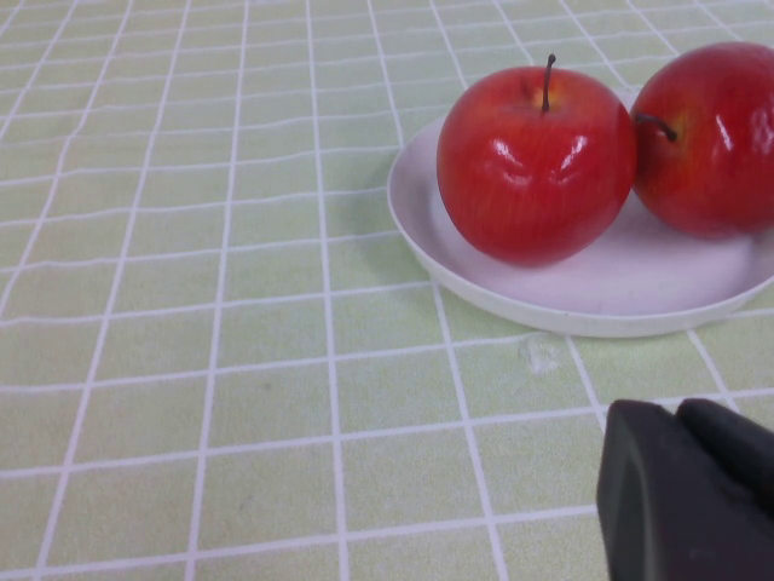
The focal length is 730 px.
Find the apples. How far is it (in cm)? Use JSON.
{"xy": [535, 165], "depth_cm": 27.6}
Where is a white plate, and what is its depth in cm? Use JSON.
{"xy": [604, 298], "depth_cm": 30.5}
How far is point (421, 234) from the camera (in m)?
0.334
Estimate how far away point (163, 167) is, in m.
0.409
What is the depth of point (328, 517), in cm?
23.9
